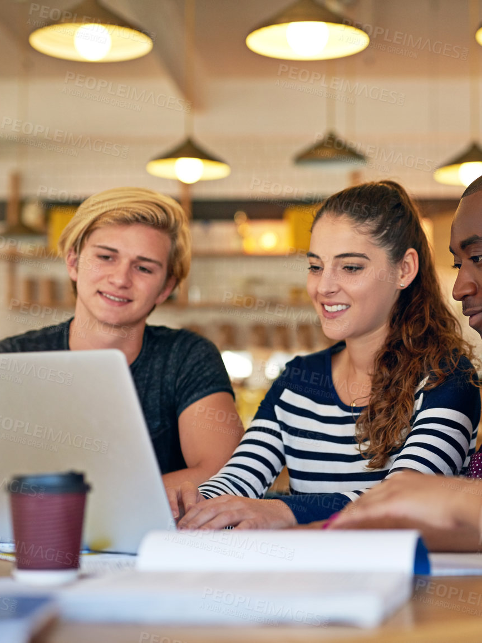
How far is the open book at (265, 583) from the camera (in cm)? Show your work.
Opposite edges: (60, 592), (411, 592)
Physical size ≈ 35.0 cm
Apparent size = 411 - 60 = 351 px
Focal length ≈ 870 px
Depth = focal length * physical size / apparent size = 870 * 35.0 / 351 = 86.8 cm
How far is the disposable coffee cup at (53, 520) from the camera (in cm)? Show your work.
Opposite edges: (48, 473), (48, 584)
Physical size ≈ 11.5 cm
Apparent size = 584 - 473 = 111 px
Depth = focal length * physical size / apparent size = 870 * 11.5 / 111 = 90.1 cm
